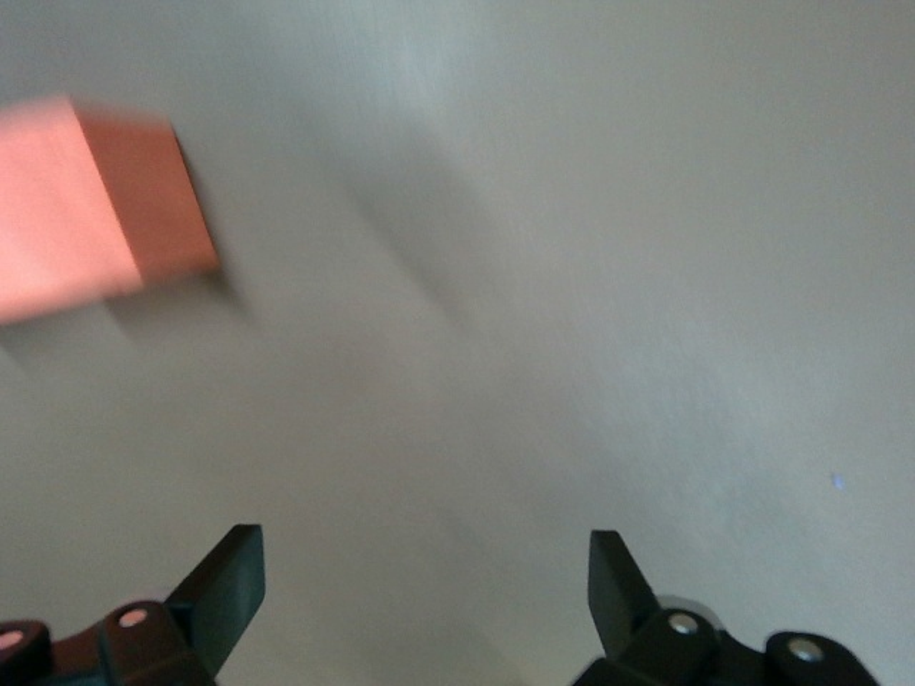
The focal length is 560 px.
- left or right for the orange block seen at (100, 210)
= left
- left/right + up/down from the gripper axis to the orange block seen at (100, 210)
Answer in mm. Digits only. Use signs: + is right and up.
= [-115, 107]
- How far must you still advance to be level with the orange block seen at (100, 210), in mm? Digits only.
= 35
